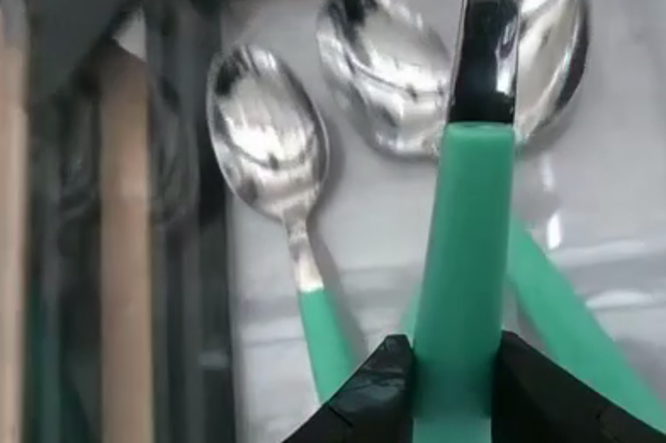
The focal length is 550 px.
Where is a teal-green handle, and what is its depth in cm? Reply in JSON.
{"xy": [459, 316], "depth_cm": 9.1}
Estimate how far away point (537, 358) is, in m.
0.090
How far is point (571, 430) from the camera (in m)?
0.066
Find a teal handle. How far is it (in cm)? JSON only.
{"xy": [580, 347], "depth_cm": 14.9}
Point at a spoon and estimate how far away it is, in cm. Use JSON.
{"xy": [267, 128], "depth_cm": 18.8}
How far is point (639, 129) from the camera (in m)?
0.172
